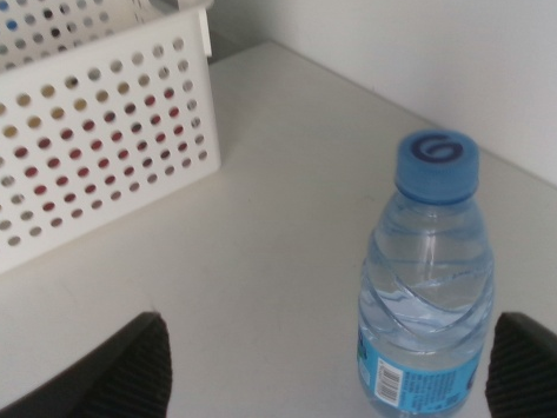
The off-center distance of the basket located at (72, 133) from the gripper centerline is 172 millimeters left.
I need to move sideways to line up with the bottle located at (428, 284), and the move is 50 millimeters right.
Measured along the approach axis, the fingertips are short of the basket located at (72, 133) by 273 millimeters.
